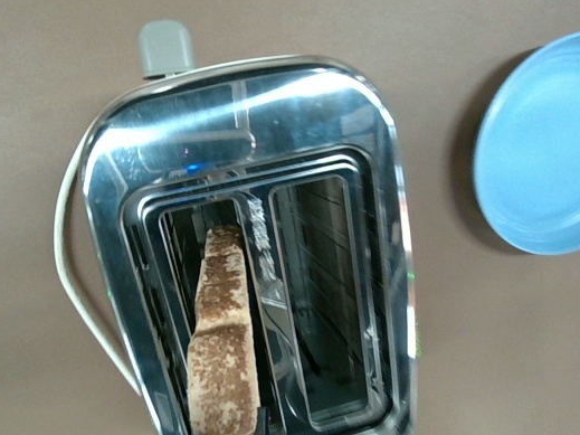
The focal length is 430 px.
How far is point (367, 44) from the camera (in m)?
0.363
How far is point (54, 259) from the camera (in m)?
0.373
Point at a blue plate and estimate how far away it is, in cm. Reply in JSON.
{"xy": [544, 154], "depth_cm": 41.4}
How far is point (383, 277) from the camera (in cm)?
22.7
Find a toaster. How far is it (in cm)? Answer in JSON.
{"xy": [276, 147], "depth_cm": 19.5}
